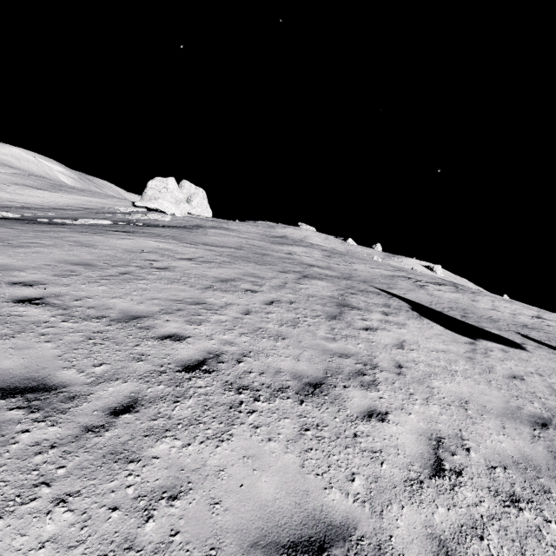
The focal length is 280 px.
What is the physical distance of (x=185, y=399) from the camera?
4.22 m

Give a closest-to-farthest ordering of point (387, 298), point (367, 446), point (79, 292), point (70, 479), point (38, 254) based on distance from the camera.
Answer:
point (70, 479), point (367, 446), point (79, 292), point (38, 254), point (387, 298)

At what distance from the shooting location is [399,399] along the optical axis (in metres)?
5.47

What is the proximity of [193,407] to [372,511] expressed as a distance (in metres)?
2.63

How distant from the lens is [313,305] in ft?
32.1

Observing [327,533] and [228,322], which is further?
[228,322]

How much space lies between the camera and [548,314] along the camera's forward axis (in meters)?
20.1

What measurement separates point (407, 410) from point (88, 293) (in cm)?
760

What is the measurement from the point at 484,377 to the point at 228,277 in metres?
8.44

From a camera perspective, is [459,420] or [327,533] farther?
[459,420]

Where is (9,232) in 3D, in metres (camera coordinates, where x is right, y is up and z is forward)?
(-10.32, 1.75, 10.67)

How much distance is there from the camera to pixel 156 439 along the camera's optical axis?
3.48 meters

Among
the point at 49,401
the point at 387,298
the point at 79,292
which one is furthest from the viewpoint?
the point at 387,298

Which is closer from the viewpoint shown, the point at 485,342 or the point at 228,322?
the point at 228,322

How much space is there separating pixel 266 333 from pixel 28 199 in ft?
148

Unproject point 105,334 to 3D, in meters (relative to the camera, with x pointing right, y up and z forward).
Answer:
(-3.32, -1.08, 5.35)

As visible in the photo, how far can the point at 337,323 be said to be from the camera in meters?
8.62

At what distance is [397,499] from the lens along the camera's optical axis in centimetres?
343

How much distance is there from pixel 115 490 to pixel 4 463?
116 cm

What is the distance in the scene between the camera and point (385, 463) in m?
3.91

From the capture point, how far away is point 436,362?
7512mm

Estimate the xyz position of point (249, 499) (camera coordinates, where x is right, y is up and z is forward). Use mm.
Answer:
(-308, -2422, 3033)

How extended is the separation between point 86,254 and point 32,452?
8.26 metres
